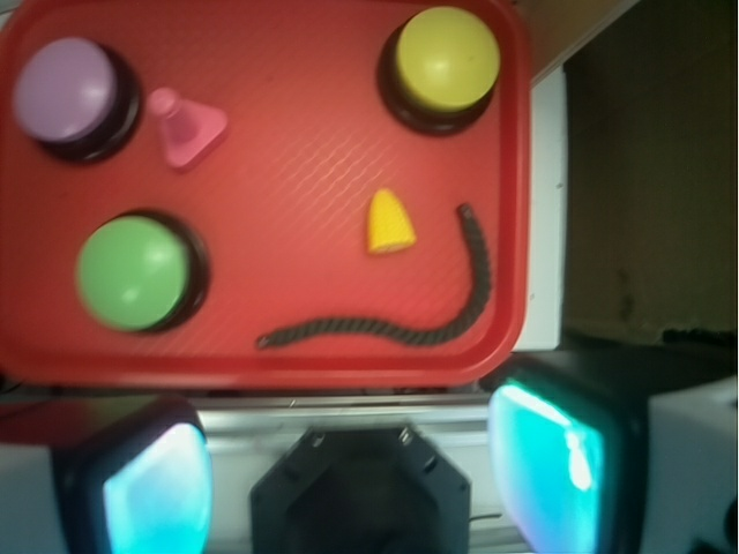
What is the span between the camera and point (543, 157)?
0.285m

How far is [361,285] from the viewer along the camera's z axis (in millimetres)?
273

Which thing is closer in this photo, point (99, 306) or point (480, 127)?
point (99, 306)

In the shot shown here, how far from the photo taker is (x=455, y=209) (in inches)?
10.87

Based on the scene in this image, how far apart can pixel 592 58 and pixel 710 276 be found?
0.600ft

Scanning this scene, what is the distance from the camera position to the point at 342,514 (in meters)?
0.201

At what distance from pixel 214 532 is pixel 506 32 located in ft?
1.375

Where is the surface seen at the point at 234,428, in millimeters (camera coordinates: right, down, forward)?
(-78, 99, 254)

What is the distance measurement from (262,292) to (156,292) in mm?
68

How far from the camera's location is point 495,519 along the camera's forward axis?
28.6 cm

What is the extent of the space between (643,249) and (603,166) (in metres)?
0.070

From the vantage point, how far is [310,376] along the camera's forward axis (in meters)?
0.263

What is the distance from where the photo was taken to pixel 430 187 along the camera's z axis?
0.899ft

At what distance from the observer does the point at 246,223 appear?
0.264 m

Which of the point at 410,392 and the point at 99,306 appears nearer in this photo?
the point at 99,306

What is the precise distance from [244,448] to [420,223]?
201mm

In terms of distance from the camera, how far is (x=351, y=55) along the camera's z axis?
26.6 centimetres

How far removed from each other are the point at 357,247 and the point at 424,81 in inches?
4.62

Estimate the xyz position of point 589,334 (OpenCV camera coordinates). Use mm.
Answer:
(209, 45, 324)

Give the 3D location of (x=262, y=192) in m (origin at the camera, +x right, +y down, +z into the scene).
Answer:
(-0.061, -0.063, 0.265)

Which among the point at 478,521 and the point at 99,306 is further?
the point at 478,521
